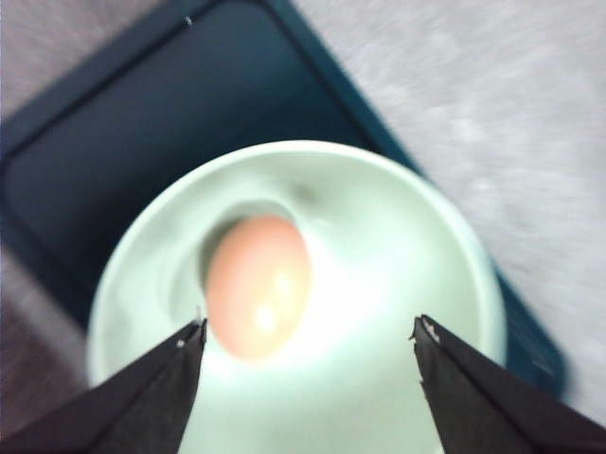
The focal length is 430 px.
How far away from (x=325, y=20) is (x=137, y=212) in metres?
0.13

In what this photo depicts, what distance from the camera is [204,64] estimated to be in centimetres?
19.8

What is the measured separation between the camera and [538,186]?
223 mm

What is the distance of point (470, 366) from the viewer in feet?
0.32

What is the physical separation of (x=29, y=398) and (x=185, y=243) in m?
0.10

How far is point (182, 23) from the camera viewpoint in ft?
0.64

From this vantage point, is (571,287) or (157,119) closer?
(157,119)

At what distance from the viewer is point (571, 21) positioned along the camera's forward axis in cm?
22.4

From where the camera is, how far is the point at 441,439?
0.11 metres

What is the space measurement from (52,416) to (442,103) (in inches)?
7.95

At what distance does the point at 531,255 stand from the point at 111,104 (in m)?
0.22

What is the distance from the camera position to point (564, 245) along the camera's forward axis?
0.737 feet

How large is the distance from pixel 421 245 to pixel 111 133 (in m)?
0.14

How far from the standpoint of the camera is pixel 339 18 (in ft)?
0.69

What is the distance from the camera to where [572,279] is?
0.23 metres

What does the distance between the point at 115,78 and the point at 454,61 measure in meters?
0.16

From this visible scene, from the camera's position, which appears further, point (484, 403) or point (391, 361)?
point (391, 361)

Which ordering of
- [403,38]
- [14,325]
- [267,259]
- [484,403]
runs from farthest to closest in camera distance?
[403,38] → [14,325] → [267,259] → [484,403]

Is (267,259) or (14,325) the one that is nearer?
(267,259)

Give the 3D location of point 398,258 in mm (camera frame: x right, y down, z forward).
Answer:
(35, 14, 184)

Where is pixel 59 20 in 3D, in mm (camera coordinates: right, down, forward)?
(-116, -93, 194)

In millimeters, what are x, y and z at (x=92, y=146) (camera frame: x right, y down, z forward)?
(-99, -36, 192)

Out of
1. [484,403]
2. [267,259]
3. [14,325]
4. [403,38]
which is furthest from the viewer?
[403,38]
